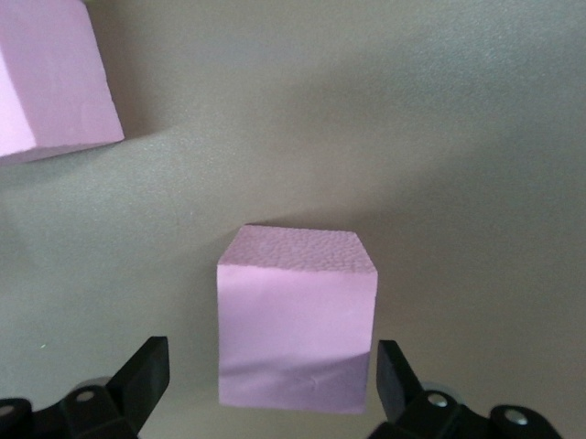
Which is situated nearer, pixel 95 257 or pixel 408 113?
pixel 408 113

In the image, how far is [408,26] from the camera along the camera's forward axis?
16.2cm

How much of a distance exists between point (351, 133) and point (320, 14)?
0.182 ft

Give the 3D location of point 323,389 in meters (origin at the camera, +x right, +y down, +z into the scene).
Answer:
(0.011, 0.067, 0.142)

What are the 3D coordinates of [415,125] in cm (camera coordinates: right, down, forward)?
(5.9, -4.8, 17.3)

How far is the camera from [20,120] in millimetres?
119

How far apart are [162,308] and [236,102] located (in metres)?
0.12

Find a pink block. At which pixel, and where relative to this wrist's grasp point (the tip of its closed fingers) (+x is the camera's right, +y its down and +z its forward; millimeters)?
(298,321), offset (11, -25, -29)

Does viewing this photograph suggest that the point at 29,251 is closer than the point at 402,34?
No

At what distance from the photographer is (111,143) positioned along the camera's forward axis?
17.0 cm

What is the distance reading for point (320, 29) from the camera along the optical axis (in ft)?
0.54

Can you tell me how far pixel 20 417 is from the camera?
0.311ft

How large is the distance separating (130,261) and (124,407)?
0.10m

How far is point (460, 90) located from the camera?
169 mm

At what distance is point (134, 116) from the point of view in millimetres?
176

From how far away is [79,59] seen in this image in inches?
6.03

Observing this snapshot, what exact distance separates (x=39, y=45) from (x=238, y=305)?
0.12m

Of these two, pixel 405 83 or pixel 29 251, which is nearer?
pixel 405 83
